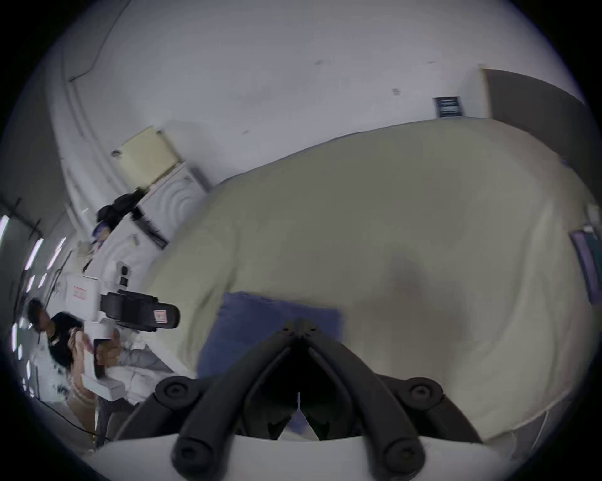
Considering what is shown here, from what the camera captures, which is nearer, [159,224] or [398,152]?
[398,152]

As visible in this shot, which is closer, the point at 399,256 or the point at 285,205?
the point at 399,256

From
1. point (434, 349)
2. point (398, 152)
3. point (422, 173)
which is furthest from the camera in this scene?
point (398, 152)

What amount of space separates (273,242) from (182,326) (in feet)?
1.096

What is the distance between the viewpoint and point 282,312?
27.7cm

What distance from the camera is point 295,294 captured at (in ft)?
0.990

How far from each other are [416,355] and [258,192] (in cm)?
74.3

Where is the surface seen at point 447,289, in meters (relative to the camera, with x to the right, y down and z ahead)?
(0.206, 0.068, 0.189)

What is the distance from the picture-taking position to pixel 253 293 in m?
0.342

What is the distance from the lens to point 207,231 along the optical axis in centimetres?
68.8

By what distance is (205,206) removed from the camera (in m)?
1.040

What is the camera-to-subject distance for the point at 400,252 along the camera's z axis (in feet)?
0.870

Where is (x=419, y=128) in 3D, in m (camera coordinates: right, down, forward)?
(0.548, -0.519, 0.594)

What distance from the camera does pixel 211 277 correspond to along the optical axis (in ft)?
1.447

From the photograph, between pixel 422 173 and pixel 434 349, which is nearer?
pixel 434 349

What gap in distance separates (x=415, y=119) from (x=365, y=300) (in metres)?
1.055

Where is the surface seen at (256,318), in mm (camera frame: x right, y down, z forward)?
(-77, 134, 284)

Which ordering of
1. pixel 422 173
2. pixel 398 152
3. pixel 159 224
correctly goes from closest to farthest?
pixel 422 173 → pixel 398 152 → pixel 159 224

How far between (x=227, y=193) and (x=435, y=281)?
3.441ft

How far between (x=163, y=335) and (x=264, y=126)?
3.941ft

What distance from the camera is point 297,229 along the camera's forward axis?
0.424m

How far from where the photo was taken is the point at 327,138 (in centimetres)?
95.8

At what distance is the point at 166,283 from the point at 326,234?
0.636 m
